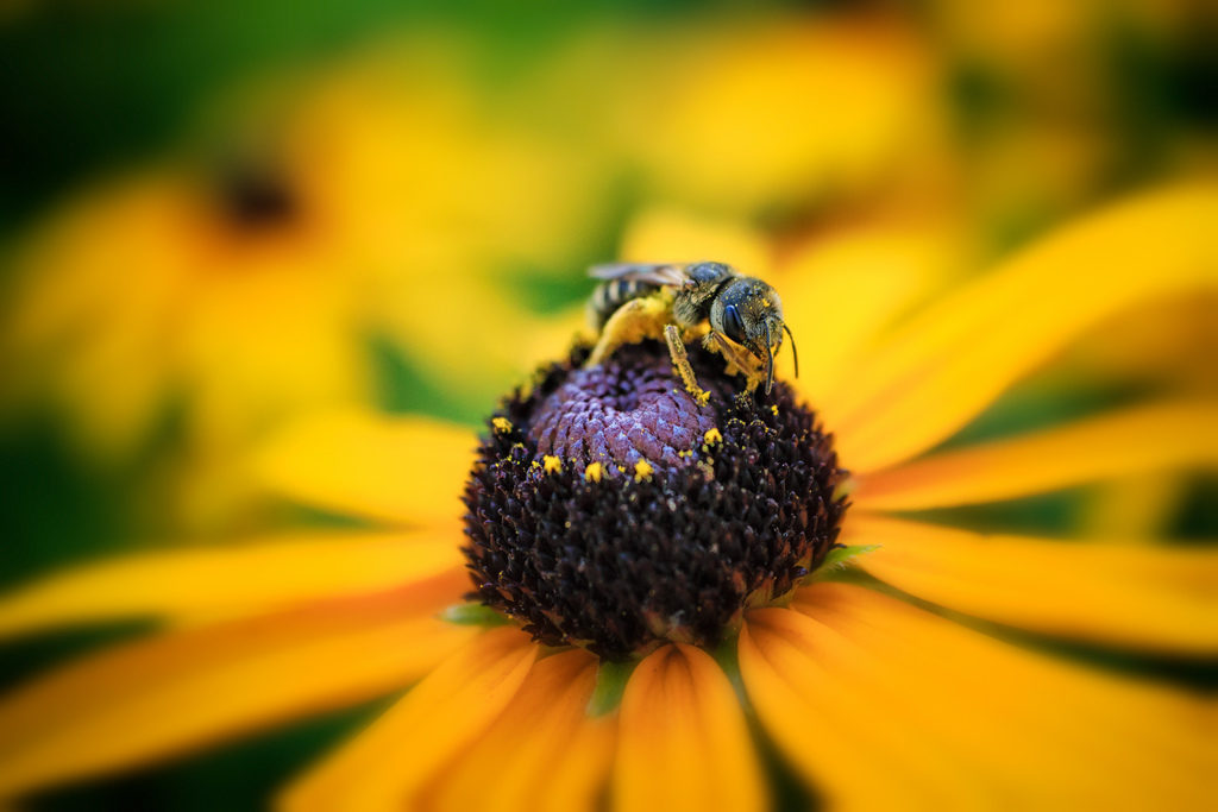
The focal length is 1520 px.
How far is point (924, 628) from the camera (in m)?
0.058
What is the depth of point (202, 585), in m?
0.070
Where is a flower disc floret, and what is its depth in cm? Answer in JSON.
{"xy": [647, 502], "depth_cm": 5.9}
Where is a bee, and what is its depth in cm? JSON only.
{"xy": [689, 310], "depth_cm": 6.6}
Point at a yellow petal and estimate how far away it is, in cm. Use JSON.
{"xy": [371, 465], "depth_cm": 7.6}
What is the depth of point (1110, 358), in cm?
7.6
